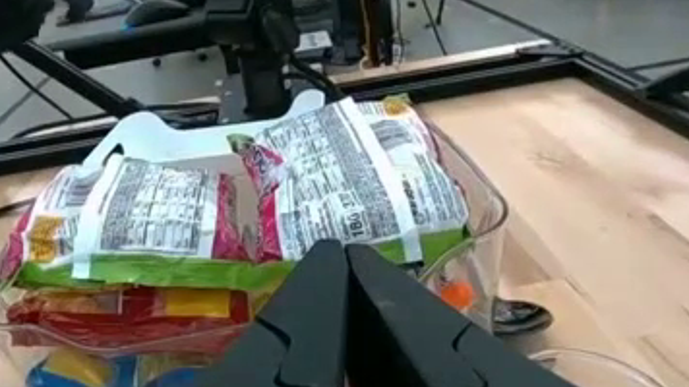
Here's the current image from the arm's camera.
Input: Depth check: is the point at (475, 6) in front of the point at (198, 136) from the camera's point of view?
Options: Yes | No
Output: No
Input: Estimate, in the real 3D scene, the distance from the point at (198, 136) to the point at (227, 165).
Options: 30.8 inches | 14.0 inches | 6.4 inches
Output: 6.4 inches
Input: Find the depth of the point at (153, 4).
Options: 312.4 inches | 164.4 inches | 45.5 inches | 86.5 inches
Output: 45.5 inches
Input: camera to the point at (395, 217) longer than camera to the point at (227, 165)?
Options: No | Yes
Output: No
